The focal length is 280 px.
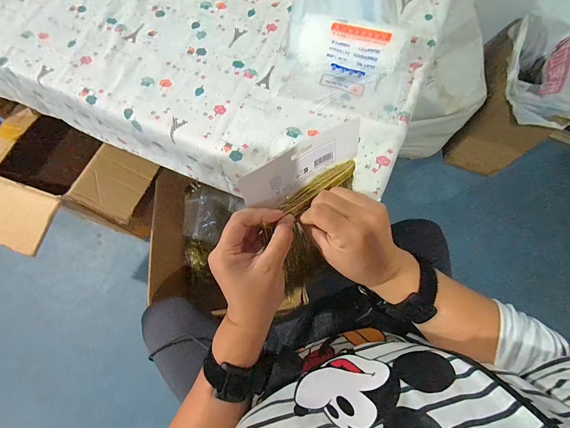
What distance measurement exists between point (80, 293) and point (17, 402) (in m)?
0.409

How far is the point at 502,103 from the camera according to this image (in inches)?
38.30

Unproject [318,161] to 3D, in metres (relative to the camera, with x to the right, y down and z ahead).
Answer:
(0.040, -0.063, 0.329)

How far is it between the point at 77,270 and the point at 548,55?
6.804 ft

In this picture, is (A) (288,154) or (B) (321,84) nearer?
(A) (288,154)

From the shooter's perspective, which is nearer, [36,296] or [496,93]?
[496,93]

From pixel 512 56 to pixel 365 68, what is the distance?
913 millimetres

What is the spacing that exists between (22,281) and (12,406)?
470 mm

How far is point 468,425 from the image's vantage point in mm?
206

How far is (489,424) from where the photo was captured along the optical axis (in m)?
0.201

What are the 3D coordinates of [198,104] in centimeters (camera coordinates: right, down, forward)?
(-14.6, -18.7, 47.1)

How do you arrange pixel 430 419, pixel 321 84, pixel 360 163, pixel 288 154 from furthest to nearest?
pixel 321 84 > pixel 360 163 > pixel 288 154 > pixel 430 419

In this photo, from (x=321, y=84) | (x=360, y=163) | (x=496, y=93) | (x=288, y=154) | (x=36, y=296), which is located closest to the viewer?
(x=288, y=154)

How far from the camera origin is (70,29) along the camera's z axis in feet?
1.775

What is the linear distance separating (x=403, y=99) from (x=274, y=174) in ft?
1.058

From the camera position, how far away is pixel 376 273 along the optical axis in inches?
11.54

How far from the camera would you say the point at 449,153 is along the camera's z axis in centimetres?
127.1

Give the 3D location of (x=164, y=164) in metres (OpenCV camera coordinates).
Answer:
(-0.260, -0.107, 0.594)

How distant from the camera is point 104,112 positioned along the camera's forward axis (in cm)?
48.0

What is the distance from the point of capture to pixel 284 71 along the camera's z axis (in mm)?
493

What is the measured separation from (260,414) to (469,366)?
7.57 inches

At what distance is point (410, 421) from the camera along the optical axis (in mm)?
219

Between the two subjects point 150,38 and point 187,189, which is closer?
point 150,38
